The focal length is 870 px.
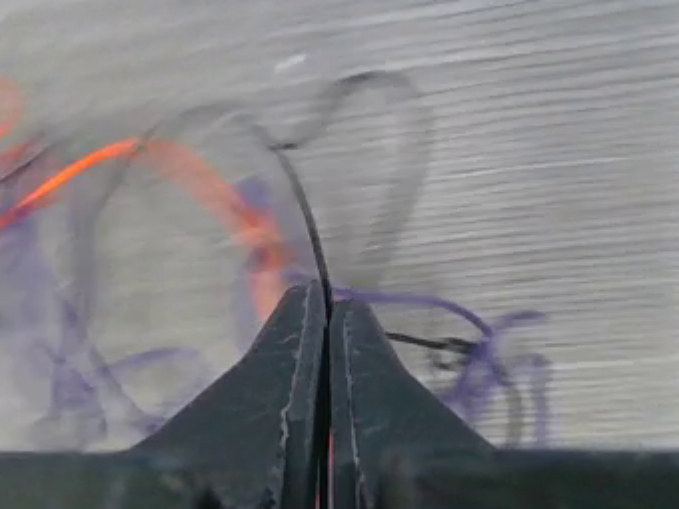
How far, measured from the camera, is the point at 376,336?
0.402 ft

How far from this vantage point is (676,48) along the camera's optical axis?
0.730 feet

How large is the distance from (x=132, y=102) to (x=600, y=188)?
133 millimetres

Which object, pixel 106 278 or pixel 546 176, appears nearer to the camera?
pixel 546 176

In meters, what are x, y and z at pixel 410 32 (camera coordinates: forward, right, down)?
(0.235, 0.020, -0.061)

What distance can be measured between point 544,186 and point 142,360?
122mm

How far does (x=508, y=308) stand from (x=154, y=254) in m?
0.100

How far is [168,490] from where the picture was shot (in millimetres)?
37

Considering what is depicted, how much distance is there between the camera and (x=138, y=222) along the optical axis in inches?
9.78

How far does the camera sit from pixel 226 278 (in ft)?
0.798

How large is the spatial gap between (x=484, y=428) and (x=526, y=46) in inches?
4.03

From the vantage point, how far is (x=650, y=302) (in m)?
0.223

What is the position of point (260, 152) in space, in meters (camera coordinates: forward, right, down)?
(0.242, -0.022, -0.029)

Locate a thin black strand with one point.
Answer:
(306, 216)

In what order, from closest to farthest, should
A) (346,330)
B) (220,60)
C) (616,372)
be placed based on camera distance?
(346,330), (616,372), (220,60)

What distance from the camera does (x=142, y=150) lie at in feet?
0.816

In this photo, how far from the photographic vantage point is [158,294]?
247 mm

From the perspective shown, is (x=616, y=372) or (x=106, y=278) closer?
(x=616, y=372)
